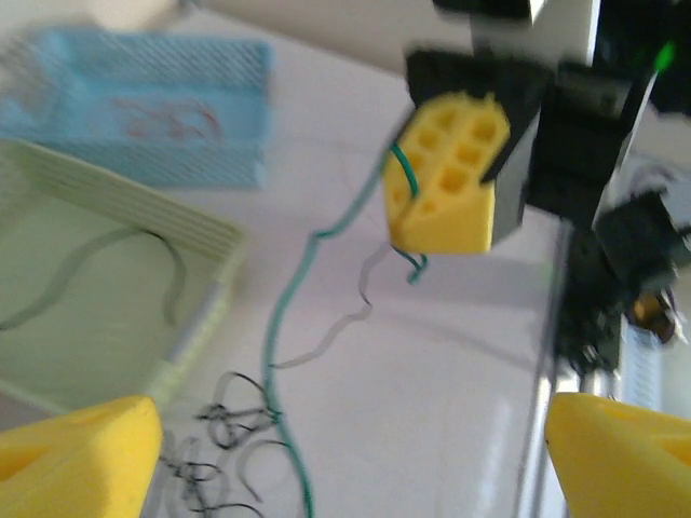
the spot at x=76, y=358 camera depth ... 16.0 inches.
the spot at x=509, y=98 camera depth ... 6.6 inches.
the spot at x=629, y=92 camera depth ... 6.3 inches.
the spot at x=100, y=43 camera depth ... 22.3 inches.
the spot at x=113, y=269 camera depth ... 18.2 inches.
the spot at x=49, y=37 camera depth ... 21.2 inches.
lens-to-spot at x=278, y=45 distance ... 28.7 inches.
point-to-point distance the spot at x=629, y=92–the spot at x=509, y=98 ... 1.7 inches.
